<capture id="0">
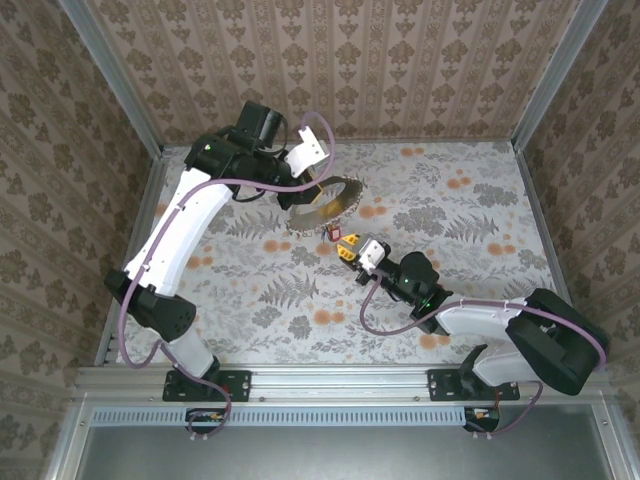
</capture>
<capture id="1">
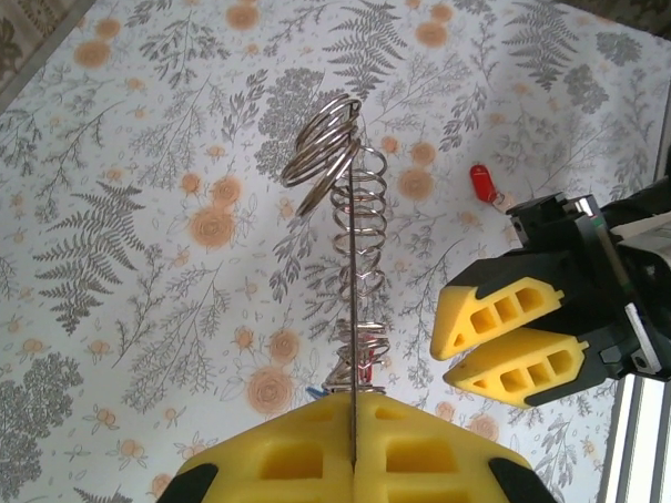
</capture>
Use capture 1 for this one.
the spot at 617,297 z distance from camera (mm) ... 193
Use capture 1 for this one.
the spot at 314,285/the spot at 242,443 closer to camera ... spot at 242,443
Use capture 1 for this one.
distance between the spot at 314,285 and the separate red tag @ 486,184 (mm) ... 220
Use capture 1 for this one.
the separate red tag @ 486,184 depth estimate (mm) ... 472
